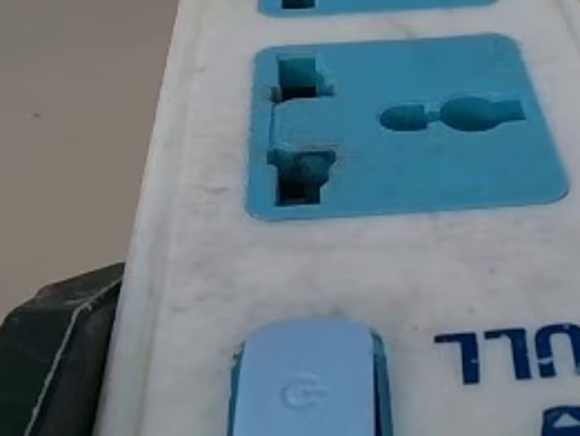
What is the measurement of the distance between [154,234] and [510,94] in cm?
4.3

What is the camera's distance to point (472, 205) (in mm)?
84

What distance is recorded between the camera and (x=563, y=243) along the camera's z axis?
3.12 inches

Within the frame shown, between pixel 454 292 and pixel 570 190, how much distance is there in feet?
0.062

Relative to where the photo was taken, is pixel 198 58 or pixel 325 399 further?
pixel 198 58

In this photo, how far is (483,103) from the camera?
98 mm

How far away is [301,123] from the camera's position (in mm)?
96

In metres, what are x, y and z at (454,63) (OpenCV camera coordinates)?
(0.020, -0.018, 0.103)

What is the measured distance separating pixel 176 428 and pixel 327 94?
4.8cm

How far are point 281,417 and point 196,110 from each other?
0.149 ft

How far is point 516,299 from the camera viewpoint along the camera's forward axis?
0.075 metres

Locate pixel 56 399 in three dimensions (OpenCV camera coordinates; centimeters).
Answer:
(-1.8, 1.4, 7.0)

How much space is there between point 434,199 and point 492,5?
40mm

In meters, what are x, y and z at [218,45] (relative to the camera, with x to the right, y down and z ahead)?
(-0.009, -0.022, 0.111)

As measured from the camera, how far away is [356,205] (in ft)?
0.279

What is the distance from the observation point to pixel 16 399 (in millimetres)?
69

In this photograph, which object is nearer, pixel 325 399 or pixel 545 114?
pixel 325 399

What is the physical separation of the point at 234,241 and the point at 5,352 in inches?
0.87

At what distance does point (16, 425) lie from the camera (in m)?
0.066

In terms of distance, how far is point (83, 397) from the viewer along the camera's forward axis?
0.074 meters
